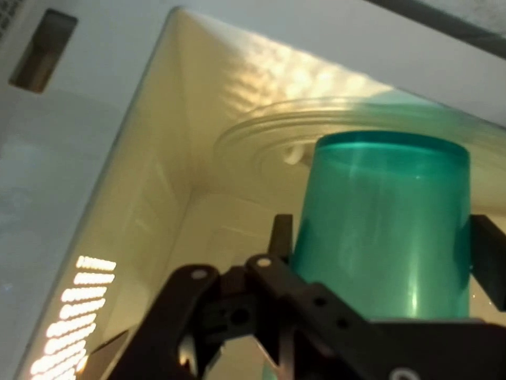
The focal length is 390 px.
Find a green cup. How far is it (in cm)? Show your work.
Pixel: (387, 221)
Edge pixels: (301, 223), (468, 226)
Apparent size = sqrt((468 - 301)^2 + (226 - 223)^2) = 167 px
Real size: about 6.7 cm
Depth = focal length * real size / apparent size = 390 * 6.7 / 167 = 15.6 cm
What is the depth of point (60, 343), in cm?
12.1
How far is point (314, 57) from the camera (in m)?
0.140
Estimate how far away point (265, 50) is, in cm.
14.3
